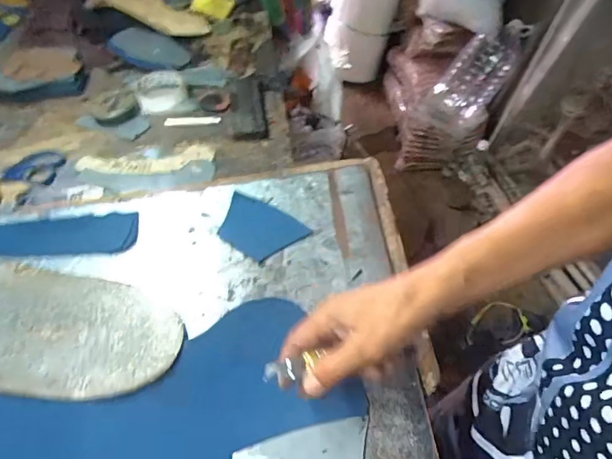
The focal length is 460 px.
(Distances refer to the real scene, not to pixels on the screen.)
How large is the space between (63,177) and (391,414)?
56.7 centimetres

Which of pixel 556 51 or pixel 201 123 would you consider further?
pixel 556 51

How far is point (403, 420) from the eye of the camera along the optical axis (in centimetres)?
42.2

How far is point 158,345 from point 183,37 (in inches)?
27.23

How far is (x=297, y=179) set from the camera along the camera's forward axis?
0.605 m

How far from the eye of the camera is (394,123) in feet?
6.797

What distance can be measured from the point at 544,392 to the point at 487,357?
1.510ft

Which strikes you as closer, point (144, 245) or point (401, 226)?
point (144, 245)

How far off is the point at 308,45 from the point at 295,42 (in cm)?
3.5

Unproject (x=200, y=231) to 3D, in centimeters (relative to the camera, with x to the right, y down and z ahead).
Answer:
(-13.3, 0.2, 57.6)

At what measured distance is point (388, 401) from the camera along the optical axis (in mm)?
438

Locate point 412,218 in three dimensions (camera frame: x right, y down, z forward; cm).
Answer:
(39.4, -4.2, 169.8)

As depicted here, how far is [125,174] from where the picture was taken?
67.7 centimetres

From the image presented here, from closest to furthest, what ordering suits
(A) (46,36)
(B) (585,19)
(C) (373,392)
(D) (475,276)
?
(D) (475,276), (C) (373,392), (A) (46,36), (B) (585,19)

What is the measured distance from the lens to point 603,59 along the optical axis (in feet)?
5.322

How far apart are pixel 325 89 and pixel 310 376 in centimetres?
87.4

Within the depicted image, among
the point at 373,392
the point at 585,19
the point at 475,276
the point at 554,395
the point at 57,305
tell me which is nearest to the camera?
the point at 554,395

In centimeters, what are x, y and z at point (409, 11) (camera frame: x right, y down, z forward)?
(45.4, -96.0, 201.2)

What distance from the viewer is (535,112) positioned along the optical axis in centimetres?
175.9

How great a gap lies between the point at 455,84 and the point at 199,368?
154.5 centimetres

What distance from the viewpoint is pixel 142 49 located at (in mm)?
902

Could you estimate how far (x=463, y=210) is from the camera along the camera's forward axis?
1.804 meters

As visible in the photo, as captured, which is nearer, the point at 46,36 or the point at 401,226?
the point at 46,36
